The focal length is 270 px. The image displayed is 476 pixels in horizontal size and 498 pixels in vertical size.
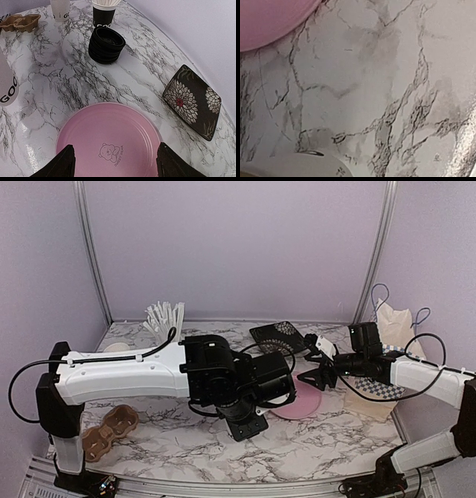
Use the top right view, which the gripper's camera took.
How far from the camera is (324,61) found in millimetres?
255

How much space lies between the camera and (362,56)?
0.250 meters

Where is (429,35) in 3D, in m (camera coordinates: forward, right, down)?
(0.242, 0.066, -0.050)

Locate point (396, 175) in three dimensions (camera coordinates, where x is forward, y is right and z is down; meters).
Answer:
(0.239, 0.037, 0.081)

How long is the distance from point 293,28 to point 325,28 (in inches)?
1.24

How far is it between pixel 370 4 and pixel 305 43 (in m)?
0.074

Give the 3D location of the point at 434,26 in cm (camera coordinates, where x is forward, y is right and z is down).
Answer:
(24.2, 7.2, -5.9)

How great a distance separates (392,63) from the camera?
0.805 feet

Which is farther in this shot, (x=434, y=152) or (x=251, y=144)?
(x=251, y=144)

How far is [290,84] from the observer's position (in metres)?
0.259

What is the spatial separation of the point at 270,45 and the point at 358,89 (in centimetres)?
10.2

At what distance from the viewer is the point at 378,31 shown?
0.249 m

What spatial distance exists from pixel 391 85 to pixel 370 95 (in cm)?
2.1

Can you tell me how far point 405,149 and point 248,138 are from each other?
0.528 ft

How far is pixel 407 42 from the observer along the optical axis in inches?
9.63

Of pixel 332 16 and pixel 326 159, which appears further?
pixel 332 16

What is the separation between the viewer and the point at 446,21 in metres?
0.240

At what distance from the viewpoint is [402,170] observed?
0.783ft

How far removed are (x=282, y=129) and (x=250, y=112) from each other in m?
0.041

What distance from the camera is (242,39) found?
26.0cm
